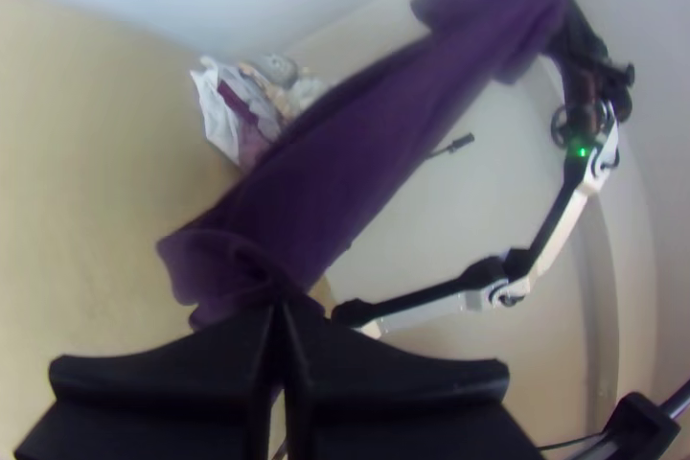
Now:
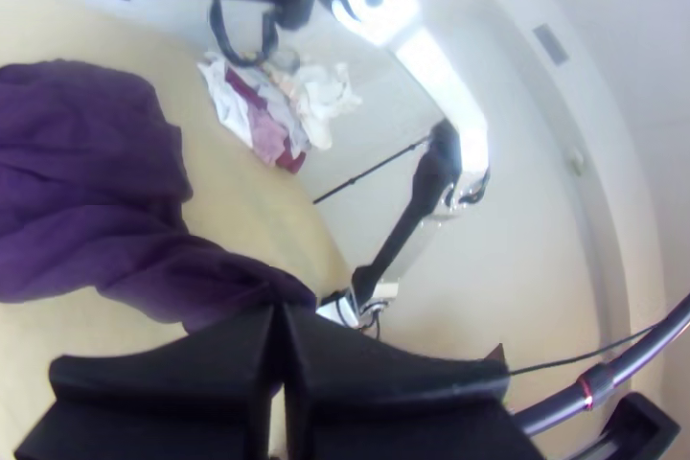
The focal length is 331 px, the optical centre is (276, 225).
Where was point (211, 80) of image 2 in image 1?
[202, 90]
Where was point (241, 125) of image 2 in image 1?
[228, 141]
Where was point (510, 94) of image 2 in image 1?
[518, 116]
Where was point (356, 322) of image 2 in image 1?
hidden
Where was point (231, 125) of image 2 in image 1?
[218, 141]
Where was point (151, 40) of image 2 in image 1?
[143, 46]
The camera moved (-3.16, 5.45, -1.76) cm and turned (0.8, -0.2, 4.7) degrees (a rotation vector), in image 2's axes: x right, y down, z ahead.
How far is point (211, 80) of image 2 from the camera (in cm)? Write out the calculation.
Match in image 1: (202, 90)
Lens distortion: too large to triangulate
Depth ≈ 65.8 cm
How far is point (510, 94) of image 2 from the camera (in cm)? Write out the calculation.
Match in image 1: (518, 116)
Lens distortion: too large to triangulate
Depth ≈ 158.0 cm
